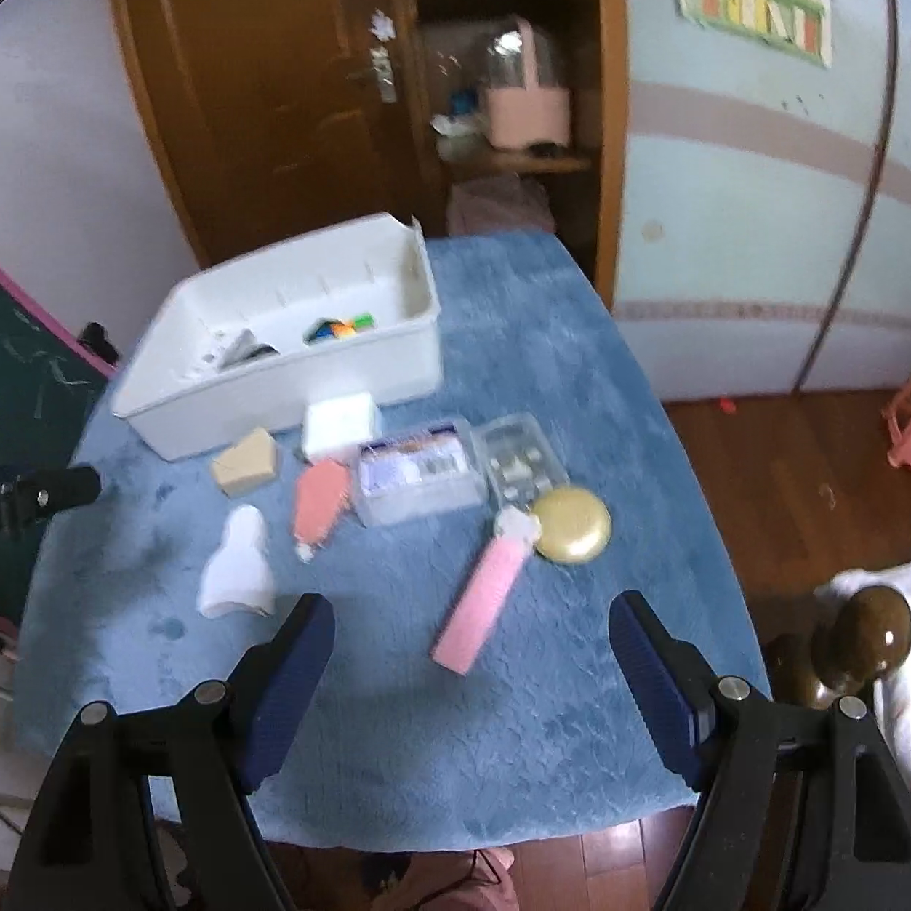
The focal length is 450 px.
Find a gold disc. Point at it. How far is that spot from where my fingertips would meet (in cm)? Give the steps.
Where the fingertips would meet: pixel (477, 602), depth: about 12.9 cm
Gold disc: pixel (573, 526), depth: about 27.0 cm
Ahead = object depth - fingertip depth = 27.0 - 12.9 = 14.1 cm
Right of the fingertips: about 5.9 cm
Down from the fingertips: about -0.7 cm
Total distance = sqrt(ahead^2 + right^2 + down^2) = sqrt(14.1^2 + 5.9^2 + (-0.7)^2) = 15.3 cm
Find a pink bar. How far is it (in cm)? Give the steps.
Location: (486, 599)
Edges: (447, 669), (526, 515)
Apparent size = sqrt((526 - 447)^2 + (669 - 515)^2) = 173 px
True size: about 10.1 cm
Depth = focal length * true size / apparent size = 450 * 10.1 / 173 = 26.3 cm
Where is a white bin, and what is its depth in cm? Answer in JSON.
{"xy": [293, 403], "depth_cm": 34.1}
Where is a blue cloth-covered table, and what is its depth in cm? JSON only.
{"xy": [540, 730], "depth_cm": 21.8}
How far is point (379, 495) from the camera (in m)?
0.28
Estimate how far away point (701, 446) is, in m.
1.12
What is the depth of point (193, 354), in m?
0.45
